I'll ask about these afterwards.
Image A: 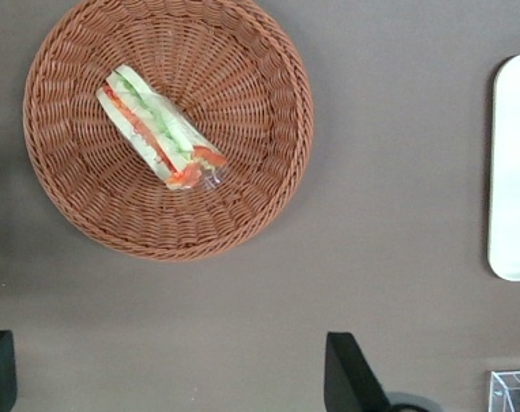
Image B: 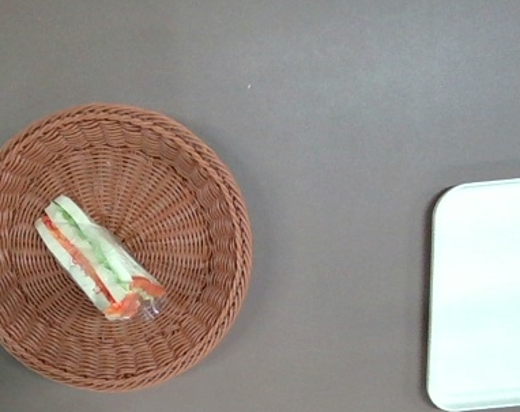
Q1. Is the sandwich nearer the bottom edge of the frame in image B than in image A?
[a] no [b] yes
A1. [b] yes

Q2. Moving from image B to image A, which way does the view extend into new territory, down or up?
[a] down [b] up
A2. [a] down

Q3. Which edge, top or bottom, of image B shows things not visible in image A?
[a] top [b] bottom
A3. [a] top

